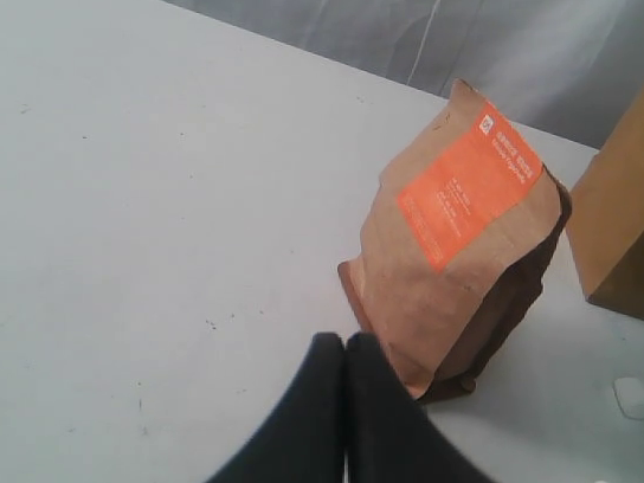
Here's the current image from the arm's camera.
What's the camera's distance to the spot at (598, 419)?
Around 42.5 cm.
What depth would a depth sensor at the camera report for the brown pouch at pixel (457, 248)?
Around 32.9 cm.
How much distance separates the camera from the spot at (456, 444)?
Around 37.4 cm.
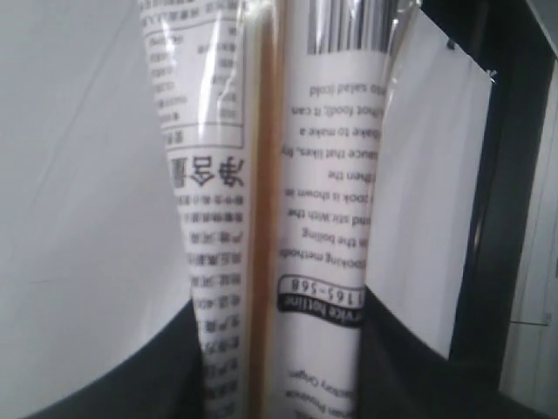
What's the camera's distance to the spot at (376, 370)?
Around 7.0 cm.
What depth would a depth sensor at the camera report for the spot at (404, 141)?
Around 70.2 cm.
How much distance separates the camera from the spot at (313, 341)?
Around 8.0 cm.
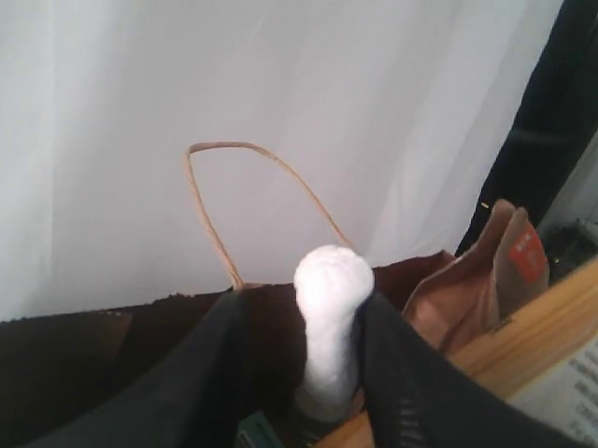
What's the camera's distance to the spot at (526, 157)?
Around 182.5 cm.
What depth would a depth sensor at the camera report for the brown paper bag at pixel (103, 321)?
Around 14.2 cm.
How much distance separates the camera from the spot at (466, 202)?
Around 83.1 cm.
